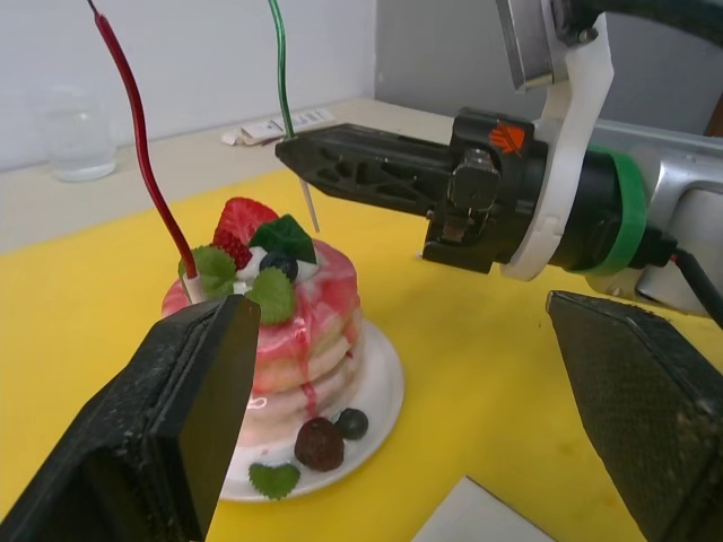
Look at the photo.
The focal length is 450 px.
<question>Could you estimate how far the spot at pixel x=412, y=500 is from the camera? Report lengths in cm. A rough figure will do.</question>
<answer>Close to 18 cm.</answer>
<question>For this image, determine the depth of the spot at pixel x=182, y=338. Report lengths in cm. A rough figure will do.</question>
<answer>7 cm.</answer>
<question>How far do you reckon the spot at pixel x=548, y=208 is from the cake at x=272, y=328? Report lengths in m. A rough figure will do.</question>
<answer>It's about 0.11 m.</answer>
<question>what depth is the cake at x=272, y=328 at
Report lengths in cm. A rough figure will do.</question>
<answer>It's roughly 16 cm from the lens.</answer>
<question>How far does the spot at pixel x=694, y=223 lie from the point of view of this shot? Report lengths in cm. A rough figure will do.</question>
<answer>Approximately 15 cm.</answer>
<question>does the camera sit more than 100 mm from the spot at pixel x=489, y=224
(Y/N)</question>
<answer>Y</answer>
